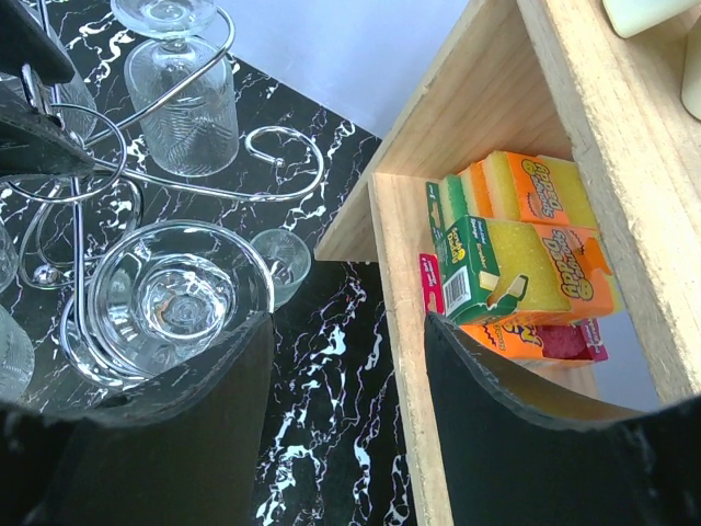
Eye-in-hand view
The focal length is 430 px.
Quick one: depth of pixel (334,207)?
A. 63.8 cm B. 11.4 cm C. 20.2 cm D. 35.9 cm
A
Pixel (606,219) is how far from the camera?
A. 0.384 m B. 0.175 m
B
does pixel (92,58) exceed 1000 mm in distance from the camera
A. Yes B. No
B
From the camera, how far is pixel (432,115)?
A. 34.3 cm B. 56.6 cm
A
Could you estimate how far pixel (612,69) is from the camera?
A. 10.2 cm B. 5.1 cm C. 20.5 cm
C
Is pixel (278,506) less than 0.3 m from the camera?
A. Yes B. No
B
